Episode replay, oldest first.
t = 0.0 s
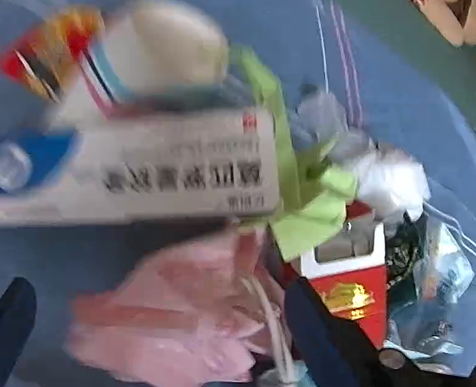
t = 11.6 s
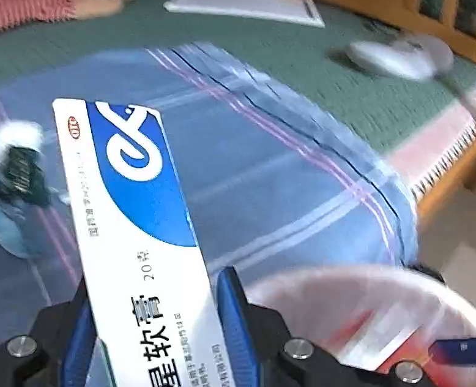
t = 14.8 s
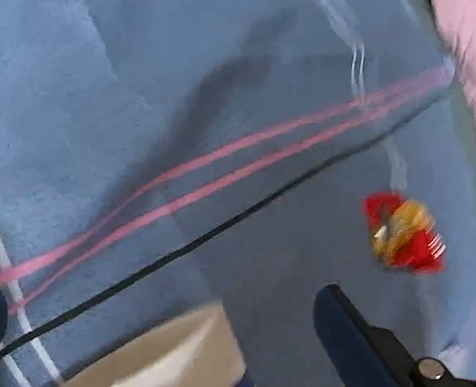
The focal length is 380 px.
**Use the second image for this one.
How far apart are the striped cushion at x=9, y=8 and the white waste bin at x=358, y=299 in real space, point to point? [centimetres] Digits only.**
116.6

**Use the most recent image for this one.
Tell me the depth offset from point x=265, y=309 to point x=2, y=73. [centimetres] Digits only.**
-6.8

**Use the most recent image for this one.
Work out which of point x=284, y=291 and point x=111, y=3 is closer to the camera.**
point x=111, y=3

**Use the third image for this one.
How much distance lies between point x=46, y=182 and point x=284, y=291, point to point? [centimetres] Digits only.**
13.6

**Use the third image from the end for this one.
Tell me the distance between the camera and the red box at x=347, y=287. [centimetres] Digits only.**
19.5

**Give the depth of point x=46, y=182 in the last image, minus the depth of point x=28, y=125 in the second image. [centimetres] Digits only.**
-26.6

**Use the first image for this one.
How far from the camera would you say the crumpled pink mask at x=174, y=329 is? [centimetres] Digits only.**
12.5

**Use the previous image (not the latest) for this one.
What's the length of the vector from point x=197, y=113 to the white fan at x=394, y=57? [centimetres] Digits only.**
48.9

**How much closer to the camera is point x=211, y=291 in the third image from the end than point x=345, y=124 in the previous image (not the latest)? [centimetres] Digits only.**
44.4

